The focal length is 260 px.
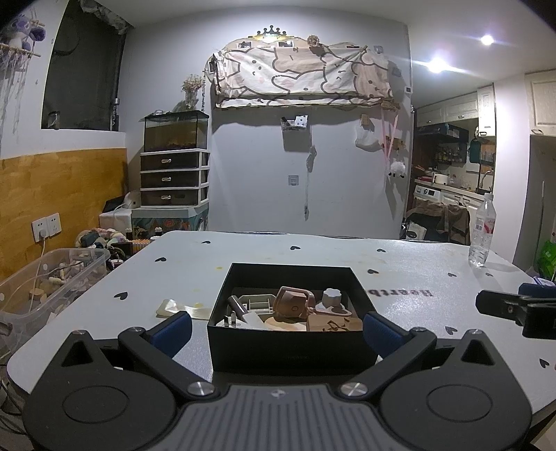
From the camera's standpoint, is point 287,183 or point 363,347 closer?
point 363,347

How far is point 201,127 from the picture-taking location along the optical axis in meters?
1.17

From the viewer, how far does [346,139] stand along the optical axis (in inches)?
50.37

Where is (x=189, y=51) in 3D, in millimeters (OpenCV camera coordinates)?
(-511, -1179, 1104)

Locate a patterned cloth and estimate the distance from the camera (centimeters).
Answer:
(302, 76), 113.8 centimeters

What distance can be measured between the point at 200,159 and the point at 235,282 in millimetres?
944

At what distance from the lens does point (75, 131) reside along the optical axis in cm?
85.5

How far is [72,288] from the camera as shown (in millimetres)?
438

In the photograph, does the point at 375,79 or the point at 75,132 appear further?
the point at 375,79

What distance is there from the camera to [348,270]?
1.382 feet

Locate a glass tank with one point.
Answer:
(176, 132)

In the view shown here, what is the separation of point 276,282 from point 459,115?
9.713 feet

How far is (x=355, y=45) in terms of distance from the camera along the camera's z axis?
3.482 feet

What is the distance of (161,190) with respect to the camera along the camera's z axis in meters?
1.18

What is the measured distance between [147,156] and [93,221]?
44.1 cm

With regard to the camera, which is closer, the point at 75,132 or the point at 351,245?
the point at 351,245

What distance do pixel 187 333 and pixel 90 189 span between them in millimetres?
1338

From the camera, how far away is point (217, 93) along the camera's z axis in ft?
3.83

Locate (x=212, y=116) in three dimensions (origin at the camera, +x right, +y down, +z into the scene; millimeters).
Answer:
(-357, -755, 1258)
